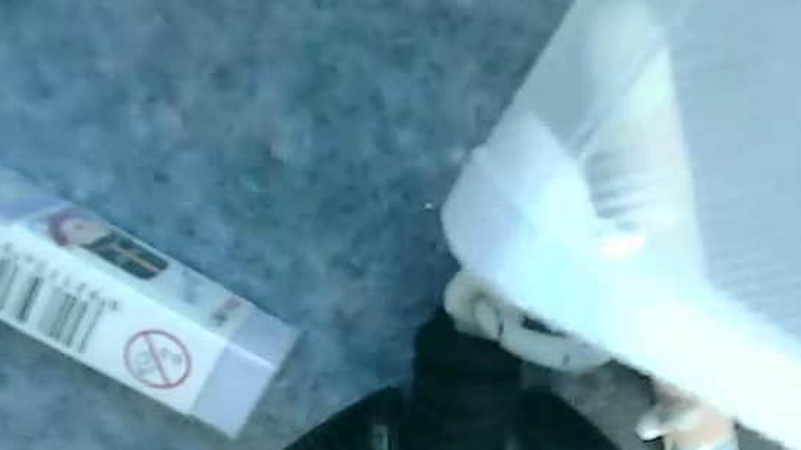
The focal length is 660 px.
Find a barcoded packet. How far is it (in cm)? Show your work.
Pixel: (51, 269)
Edges: (71, 357), (135, 238)
Span in pixels = √((135 - 71)² + (357 - 238)²) = 135 px
True span ≈ 2.0 cm
Distance from the camera = focal length × true span / span in pixels = 660 × 2.0 / 135 = 9.8 cm
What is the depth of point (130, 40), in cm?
9.8
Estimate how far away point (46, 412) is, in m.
0.120
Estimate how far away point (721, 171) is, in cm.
10.1
